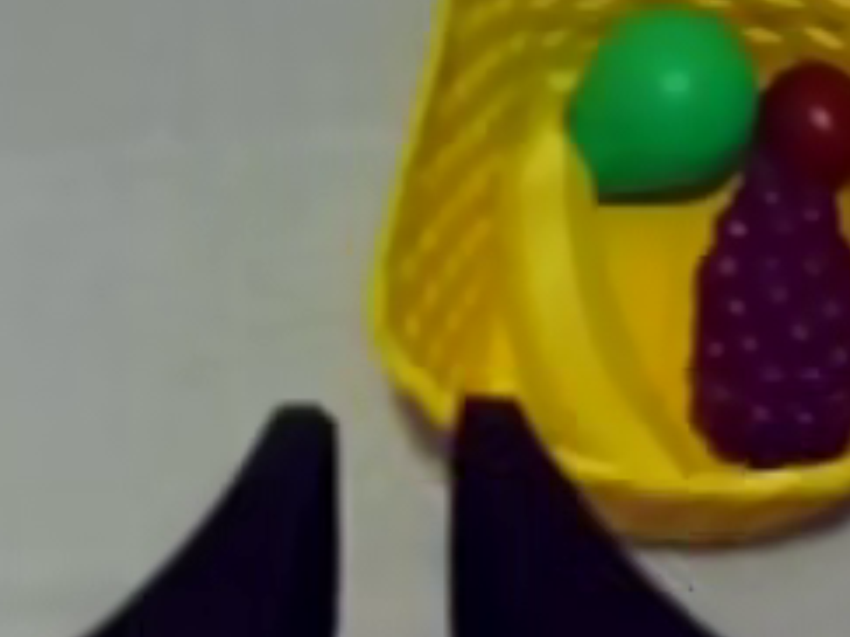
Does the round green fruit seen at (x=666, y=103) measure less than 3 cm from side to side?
No
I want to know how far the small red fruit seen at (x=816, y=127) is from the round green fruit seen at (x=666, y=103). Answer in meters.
0.055 m
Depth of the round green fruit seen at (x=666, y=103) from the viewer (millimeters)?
466 mm
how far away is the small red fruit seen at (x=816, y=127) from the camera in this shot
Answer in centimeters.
46.8 cm
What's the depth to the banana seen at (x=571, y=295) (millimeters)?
448 mm
